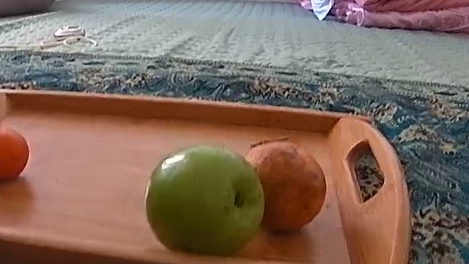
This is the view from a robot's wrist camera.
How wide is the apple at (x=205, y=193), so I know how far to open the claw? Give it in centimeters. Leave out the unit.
5.8
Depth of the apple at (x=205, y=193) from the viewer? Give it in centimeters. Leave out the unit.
23.1
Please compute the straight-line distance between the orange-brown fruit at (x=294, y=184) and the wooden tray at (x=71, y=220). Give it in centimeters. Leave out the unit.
13.1
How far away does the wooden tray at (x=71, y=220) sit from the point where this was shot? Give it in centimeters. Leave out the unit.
29.4
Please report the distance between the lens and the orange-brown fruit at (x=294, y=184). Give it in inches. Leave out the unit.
10.3
